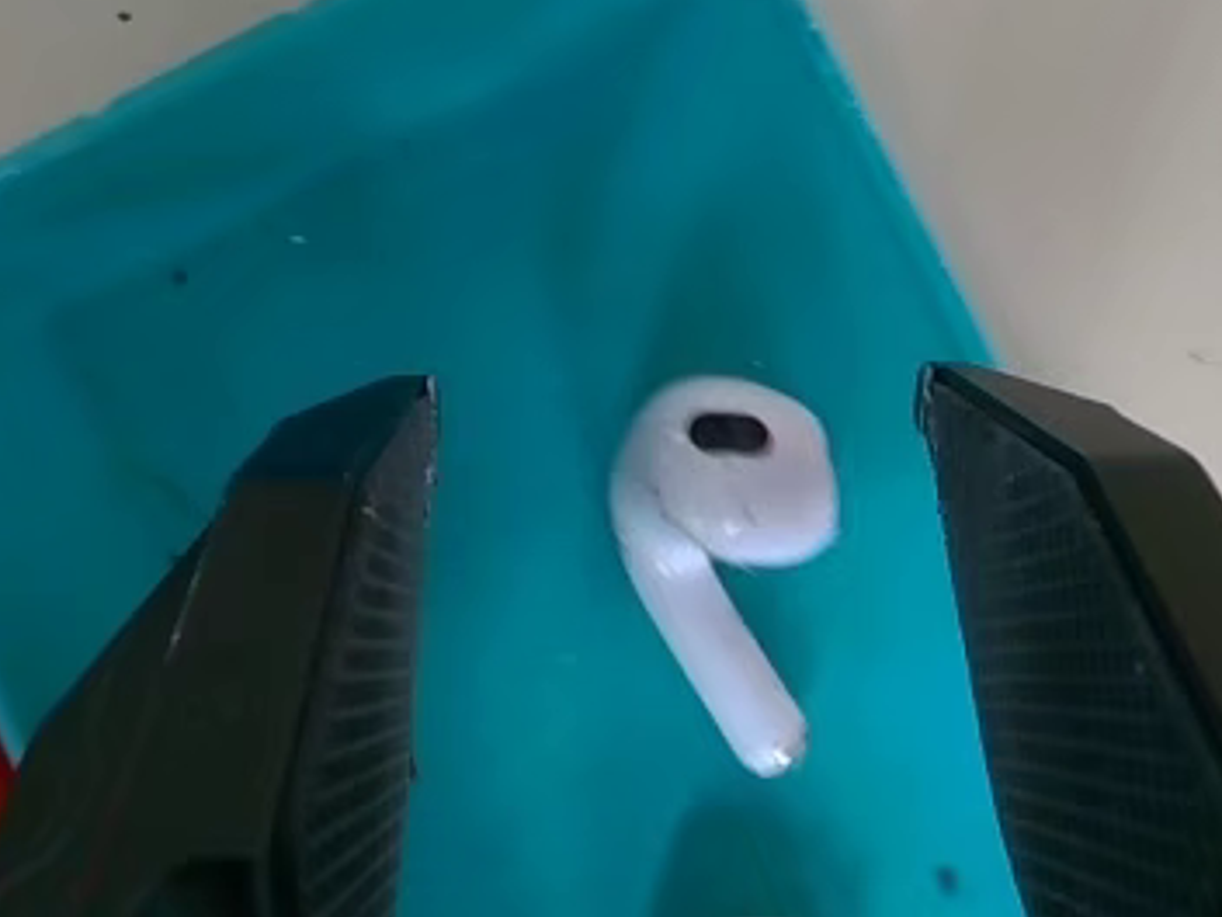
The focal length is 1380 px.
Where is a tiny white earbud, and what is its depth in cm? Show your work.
Position in the image: (720, 477)
Endpoints: (723, 380), (723, 734)
Apparent span = 734 - 380 = 354 px
Physical span ≈ 3.0 cm
Depth = focal length × physical span / apparent span = 1380 × 3.0 / 354 = 11.7 cm
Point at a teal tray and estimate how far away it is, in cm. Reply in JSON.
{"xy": [557, 164], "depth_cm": 12.0}
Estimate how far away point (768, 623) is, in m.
0.118
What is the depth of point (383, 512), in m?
0.088
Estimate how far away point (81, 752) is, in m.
0.064
